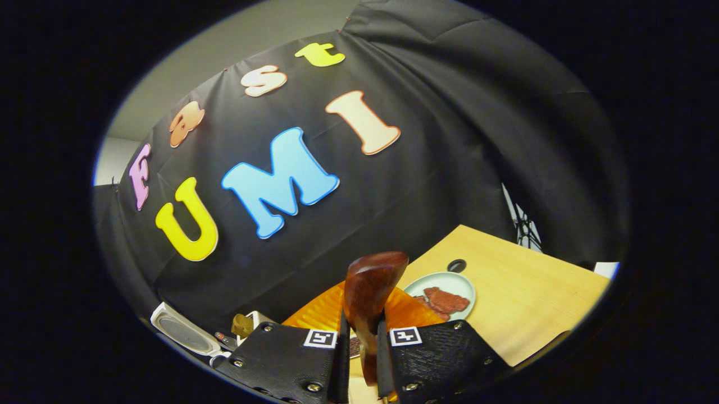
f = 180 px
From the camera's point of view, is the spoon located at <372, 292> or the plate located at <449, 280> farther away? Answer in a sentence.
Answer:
The plate is the more distant one.
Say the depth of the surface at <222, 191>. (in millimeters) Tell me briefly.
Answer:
Roughly 499 millimetres.
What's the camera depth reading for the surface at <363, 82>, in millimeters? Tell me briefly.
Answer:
Depth: 595 millimetres.
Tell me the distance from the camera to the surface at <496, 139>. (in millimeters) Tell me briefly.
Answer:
Maybe 465 millimetres.
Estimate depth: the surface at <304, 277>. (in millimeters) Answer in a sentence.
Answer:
The surface at <304, 277> sits about 565 millimetres away.
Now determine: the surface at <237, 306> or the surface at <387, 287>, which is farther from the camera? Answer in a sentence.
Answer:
The surface at <237, 306> is the farther one.
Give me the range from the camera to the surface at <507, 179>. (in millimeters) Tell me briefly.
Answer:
536 millimetres from the camera.
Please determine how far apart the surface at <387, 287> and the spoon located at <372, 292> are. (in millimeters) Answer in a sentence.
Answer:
It's about 8 millimetres.
